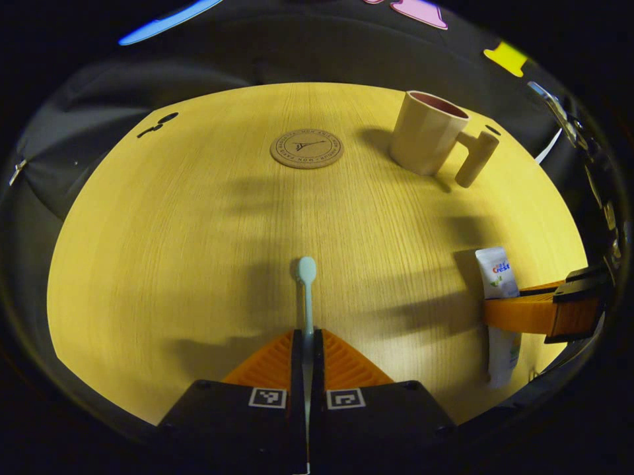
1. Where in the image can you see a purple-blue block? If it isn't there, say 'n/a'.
n/a
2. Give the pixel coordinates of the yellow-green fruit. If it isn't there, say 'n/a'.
n/a
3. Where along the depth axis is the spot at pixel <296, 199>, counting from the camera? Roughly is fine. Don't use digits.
twenty-one centimetres
